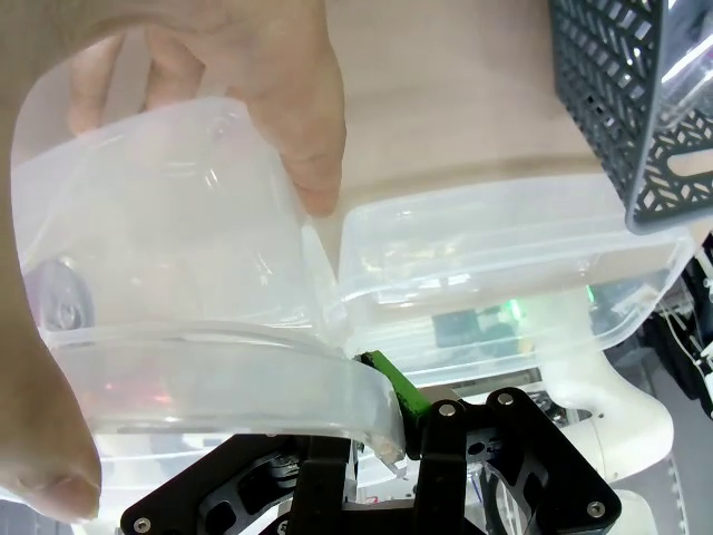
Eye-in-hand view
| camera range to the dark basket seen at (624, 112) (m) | 0.166 |
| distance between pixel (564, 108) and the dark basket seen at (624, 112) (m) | 0.113 |
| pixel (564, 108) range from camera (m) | 0.268 |
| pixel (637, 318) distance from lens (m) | 0.383 |
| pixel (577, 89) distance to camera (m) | 0.215 |
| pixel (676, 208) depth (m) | 0.199 |
